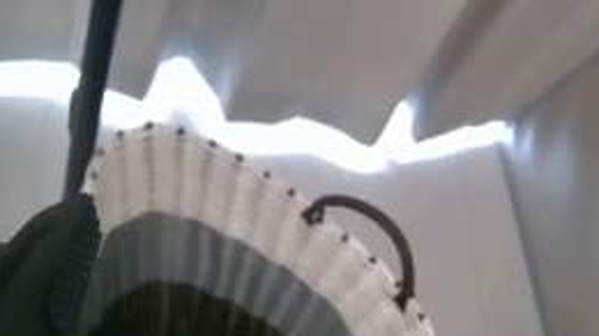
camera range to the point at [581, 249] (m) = 1.38
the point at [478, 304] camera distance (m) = 1.41
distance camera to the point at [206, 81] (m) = 1.39
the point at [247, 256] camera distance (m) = 0.93
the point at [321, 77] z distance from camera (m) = 1.36
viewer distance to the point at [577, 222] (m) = 1.41
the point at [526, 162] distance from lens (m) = 1.57
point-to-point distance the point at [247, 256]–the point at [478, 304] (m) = 0.65
